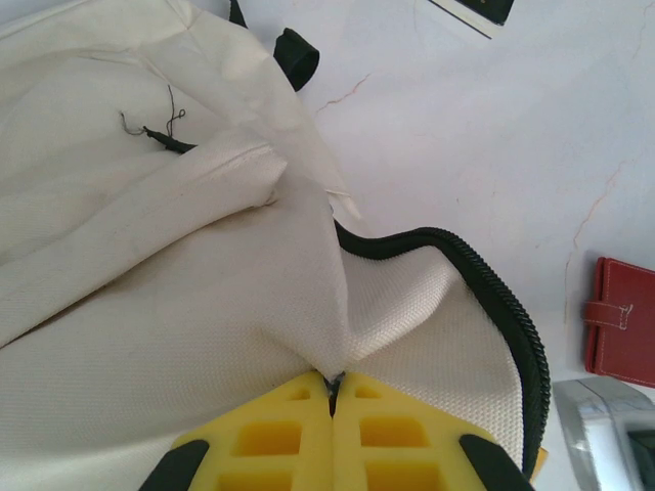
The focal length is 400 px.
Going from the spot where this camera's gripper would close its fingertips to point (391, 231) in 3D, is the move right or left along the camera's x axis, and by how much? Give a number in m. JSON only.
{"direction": "right", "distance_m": 0.051}

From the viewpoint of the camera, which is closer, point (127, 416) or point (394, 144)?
point (127, 416)

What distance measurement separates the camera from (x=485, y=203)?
356 millimetres

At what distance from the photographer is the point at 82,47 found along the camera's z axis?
0.28m

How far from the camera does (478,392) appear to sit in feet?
0.30

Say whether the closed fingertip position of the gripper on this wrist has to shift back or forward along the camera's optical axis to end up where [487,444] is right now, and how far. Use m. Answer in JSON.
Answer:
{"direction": "back", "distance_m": 0.033}

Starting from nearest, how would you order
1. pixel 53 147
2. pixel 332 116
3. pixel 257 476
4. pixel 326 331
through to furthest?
1. pixel 257 476
2. pixel 326 331
3. pixel 53 147
4. pixel 332 116

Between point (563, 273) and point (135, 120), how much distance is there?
0.37 m

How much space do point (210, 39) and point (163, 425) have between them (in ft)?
0.89

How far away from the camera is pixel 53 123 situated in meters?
0.26

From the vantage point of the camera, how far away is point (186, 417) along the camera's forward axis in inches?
4.29

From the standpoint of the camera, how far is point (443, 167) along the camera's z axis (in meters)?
0.35

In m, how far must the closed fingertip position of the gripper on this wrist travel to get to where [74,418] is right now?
0.08

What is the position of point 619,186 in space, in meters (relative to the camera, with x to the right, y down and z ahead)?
(0.287, -0.057, 0.392)

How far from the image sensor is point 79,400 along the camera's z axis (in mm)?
116

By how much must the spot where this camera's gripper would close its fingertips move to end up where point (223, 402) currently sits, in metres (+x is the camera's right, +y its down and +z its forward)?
(-0.029, 0.007, 0.012)

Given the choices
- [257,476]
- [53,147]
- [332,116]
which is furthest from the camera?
[332,116]

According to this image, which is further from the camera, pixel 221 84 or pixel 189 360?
pixel 221 84

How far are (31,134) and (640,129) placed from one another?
534 millimetres

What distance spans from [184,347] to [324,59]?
0.30 meters

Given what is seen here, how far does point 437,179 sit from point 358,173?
7.1 cm

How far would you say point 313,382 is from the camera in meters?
0.08

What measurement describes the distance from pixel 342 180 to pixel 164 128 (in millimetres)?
136

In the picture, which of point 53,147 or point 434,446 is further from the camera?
point 53,147

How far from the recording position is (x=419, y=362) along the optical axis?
9.6cm

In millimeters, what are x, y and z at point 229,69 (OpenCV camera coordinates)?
(-70, -126, 286)

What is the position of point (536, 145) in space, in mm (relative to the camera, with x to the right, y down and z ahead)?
(197, -94, 377)
